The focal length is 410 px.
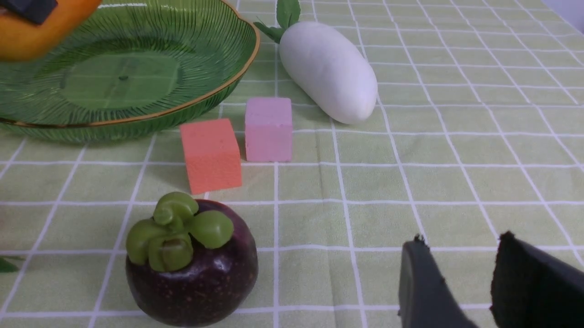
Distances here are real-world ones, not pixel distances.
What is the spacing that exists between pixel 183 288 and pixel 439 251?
15.9 cm

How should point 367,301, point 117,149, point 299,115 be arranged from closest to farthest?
1. point 367,301
2. point 117,149
3. point 299,115

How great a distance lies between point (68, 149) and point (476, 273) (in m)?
0.297

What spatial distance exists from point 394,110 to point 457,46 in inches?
6.08

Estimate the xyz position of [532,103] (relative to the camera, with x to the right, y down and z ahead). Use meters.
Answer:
(0.214, -0.063, 0.385)

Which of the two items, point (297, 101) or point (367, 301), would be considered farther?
point (297, 101)

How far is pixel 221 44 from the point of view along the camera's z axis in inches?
16.04

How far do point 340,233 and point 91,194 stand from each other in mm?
169

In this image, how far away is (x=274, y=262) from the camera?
24.9cm

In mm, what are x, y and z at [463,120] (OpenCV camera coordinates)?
(141, -45, 361)

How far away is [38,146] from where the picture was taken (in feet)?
1.026

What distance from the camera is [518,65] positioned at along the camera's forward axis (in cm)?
43.5

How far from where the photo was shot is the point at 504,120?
1.194ft

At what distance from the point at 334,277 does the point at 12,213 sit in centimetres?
21.0

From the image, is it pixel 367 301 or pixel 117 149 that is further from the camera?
pixel 117 149

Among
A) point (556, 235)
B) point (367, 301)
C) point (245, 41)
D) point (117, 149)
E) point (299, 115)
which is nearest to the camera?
point (367, 301)

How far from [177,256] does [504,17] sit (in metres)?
0.515

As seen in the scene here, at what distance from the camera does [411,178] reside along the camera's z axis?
30.7 cm

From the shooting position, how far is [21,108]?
334mm

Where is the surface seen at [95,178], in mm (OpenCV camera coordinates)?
(-145, 5, 292)

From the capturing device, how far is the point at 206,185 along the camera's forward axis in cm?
28.4

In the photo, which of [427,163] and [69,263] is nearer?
[69,263]

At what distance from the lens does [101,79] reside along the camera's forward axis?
0.380m
